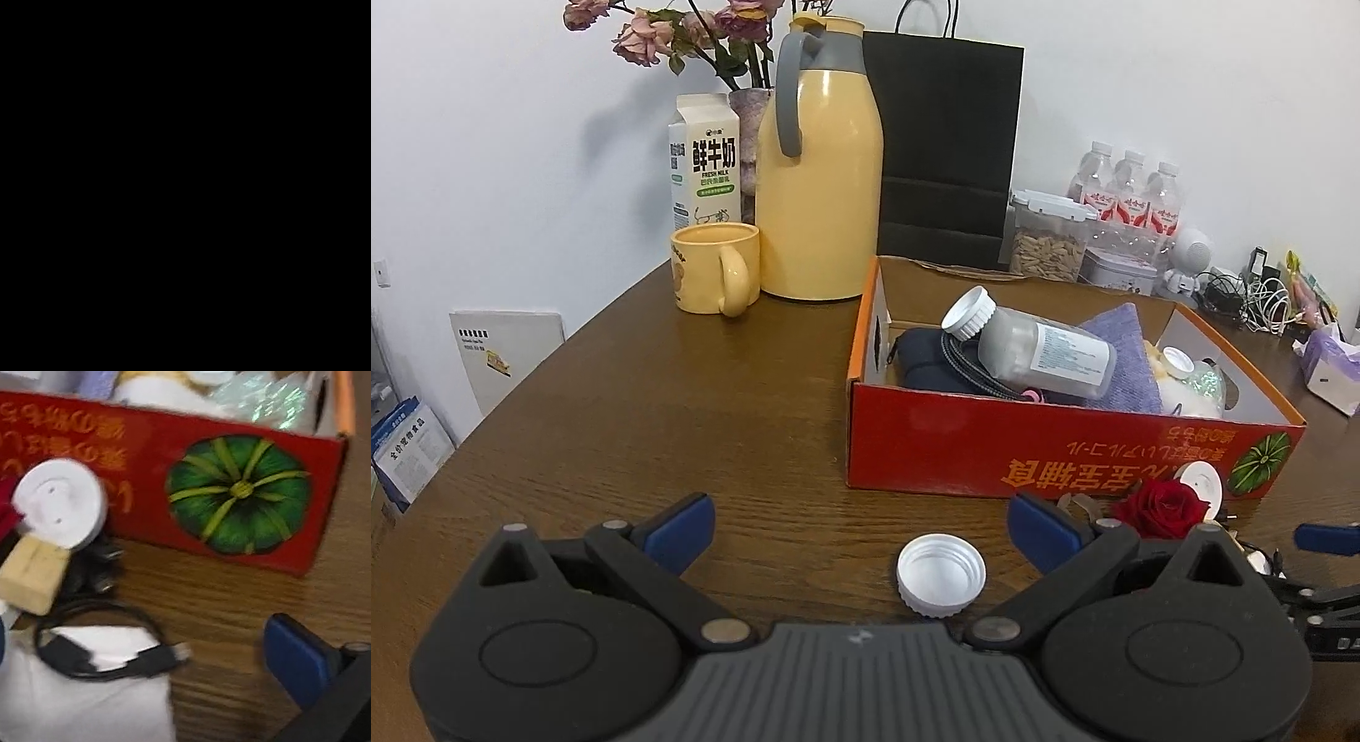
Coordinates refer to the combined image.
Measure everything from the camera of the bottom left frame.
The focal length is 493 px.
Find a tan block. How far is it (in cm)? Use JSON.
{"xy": [30, 576], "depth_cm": 17.5}
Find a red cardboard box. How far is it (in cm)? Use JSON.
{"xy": [70, 450], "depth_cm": 21.0}
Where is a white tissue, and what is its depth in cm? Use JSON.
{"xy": [83, 701], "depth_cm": 14.9}
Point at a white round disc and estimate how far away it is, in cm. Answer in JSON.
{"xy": [60, 503], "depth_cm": 20.1}
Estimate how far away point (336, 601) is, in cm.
19.8
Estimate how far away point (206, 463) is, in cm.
19.1
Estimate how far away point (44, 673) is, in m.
0.157
